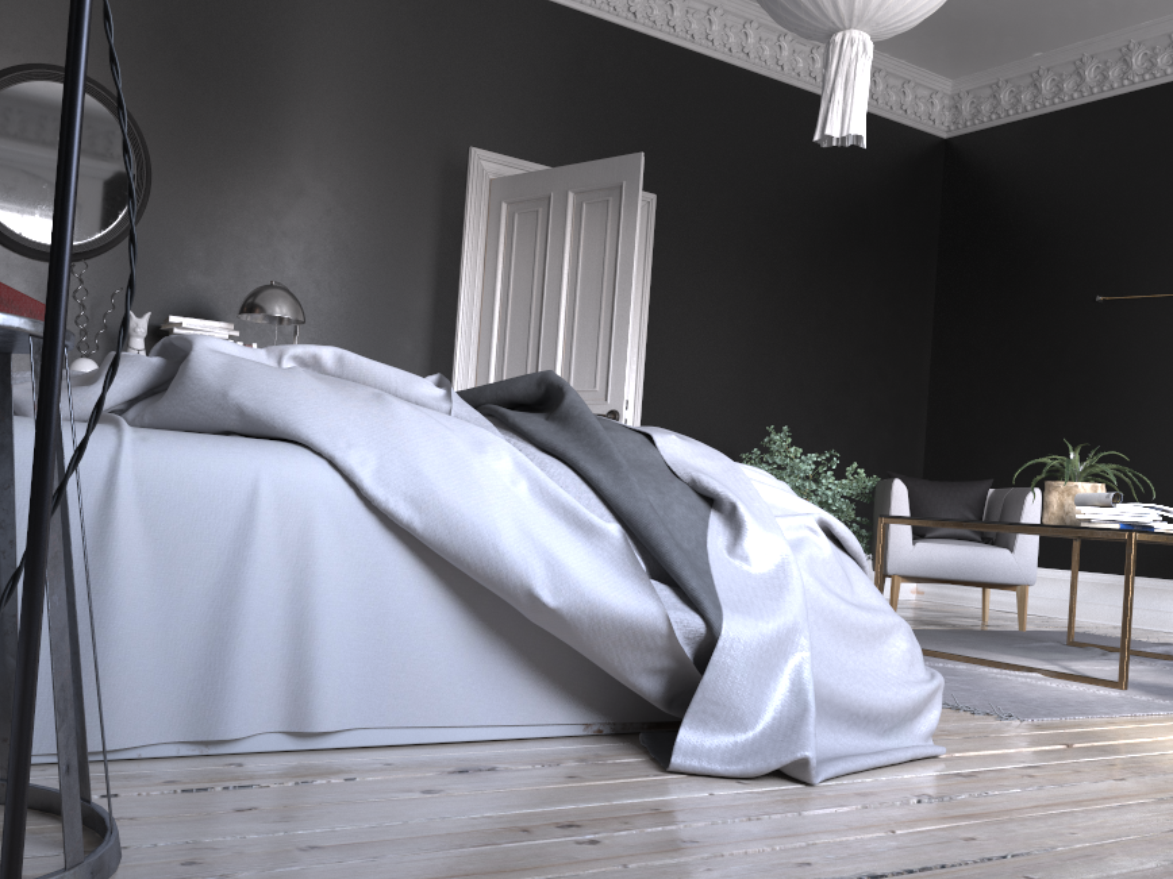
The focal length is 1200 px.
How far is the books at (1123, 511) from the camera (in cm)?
462.3
